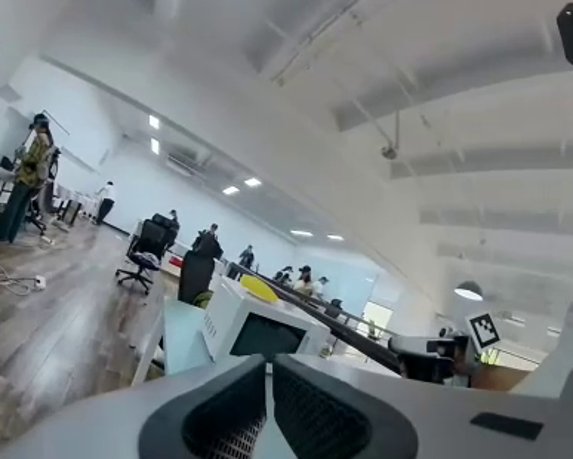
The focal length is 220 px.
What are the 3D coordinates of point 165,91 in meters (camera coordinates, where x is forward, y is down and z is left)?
(2.116, -1.599, 1.332)

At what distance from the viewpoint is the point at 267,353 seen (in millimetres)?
737

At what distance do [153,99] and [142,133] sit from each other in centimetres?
347.2

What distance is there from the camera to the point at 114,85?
1.814m

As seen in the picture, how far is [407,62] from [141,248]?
4287 mm

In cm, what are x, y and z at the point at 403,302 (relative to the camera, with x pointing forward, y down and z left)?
(477.7, 165.8, -273.8)

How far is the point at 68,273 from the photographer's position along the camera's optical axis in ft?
6.228

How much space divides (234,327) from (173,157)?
5.444 metres

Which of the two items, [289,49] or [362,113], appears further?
[362,113]

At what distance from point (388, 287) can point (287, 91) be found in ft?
14.960

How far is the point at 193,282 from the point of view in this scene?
136.1 cm

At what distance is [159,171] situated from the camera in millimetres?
5006

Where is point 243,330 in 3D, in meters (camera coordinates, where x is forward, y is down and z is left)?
(0.685, 0.336, 0.139)

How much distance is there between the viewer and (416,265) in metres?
5.120

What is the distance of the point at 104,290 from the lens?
2.100m

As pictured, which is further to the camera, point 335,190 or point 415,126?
point 335,190

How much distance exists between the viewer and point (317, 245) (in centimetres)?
564.8

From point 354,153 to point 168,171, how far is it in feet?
14.251

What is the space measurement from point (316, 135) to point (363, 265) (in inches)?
133.59

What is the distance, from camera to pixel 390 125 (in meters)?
2.933

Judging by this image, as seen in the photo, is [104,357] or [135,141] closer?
[104,357]

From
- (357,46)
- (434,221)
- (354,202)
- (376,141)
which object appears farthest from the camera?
(434,221)

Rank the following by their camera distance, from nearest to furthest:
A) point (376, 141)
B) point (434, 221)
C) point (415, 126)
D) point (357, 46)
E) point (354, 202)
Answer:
point (357, 46)
point (415, 126)
point (376, 141)
point (354, 202)
point (434, 221)
